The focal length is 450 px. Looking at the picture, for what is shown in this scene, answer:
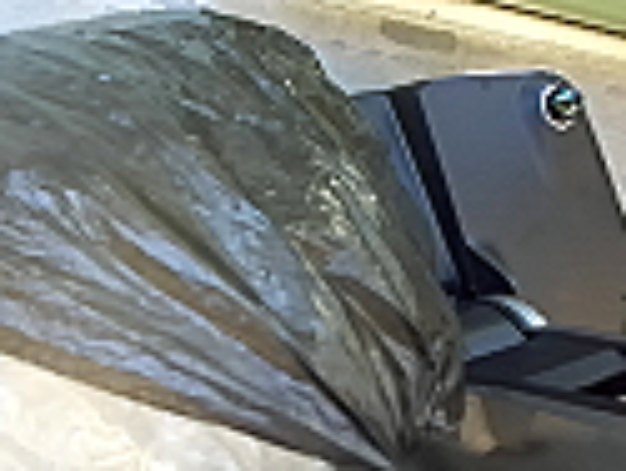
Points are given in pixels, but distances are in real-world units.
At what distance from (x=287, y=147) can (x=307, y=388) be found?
98 millimetres

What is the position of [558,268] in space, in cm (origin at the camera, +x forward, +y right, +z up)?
(53.0, 27.6, -3.7)

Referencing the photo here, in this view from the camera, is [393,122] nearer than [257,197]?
No

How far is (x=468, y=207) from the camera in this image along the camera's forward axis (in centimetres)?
50.7

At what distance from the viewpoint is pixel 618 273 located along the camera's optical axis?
0.558m

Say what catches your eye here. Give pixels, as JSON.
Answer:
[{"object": "dark trash bag", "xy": [177, 212]}]

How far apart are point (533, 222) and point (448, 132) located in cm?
14.1

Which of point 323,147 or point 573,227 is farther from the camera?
point 573,227

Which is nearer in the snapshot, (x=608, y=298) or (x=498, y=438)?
(x=498, y=438)

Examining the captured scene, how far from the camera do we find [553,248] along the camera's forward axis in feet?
1.749

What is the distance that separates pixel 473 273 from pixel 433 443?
0.375 m

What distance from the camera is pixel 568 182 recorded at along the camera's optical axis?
55.6cm

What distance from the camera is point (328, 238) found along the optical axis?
0.156 metres

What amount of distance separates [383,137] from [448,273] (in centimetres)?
17.4

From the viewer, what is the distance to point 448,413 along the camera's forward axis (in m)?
0.167

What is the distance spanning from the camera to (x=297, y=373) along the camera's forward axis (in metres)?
0.127

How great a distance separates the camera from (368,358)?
140 millimetres

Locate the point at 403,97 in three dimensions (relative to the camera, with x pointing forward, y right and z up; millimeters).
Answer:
(531, 103, 159)
